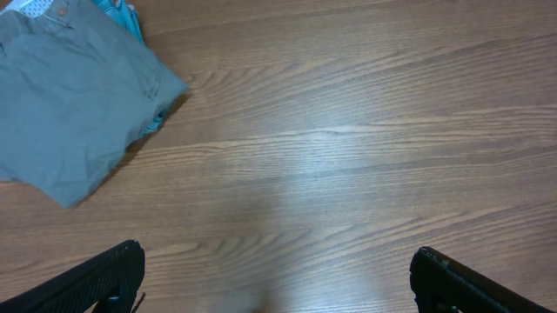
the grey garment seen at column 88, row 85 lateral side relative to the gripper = Left.
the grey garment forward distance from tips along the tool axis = 0.330m.
